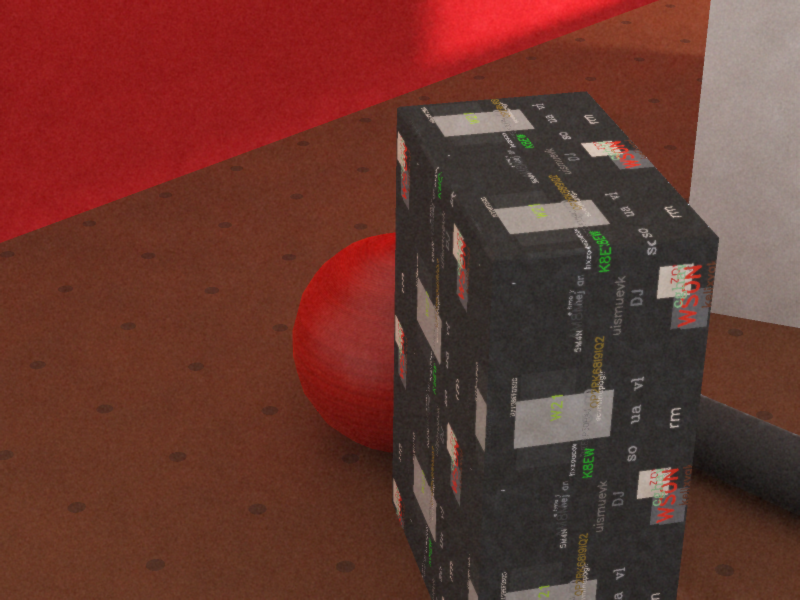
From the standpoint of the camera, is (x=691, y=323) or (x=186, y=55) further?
(x=186, y=55)

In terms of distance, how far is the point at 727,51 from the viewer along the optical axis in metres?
0.636

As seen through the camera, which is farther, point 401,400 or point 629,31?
point 629,31

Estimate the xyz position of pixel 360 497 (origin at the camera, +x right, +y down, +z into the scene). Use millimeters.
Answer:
(-14, 68, 573)

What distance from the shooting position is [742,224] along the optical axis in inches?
26.26

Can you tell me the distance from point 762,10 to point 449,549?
0.840 feet

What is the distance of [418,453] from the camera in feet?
1.707

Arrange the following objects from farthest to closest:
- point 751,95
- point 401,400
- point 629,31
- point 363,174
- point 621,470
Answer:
1. point 629,31
2. point 363,174
3. point 751,95
4. point 401,400
5. point 621,470

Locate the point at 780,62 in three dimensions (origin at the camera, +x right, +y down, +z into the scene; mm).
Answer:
(145, -90, 631)

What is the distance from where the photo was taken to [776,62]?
0.632 metres

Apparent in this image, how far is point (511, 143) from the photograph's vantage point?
0.475 metres

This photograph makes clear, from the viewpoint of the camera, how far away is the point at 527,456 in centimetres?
44.5

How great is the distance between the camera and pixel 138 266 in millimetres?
719

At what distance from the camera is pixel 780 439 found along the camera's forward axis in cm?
56.2

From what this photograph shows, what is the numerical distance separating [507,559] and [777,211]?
256 mm

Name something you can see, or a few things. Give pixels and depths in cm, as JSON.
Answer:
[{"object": "box", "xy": [543, 352], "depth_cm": 43.0}]

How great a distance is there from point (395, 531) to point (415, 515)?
2.4 cm

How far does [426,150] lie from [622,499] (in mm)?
112
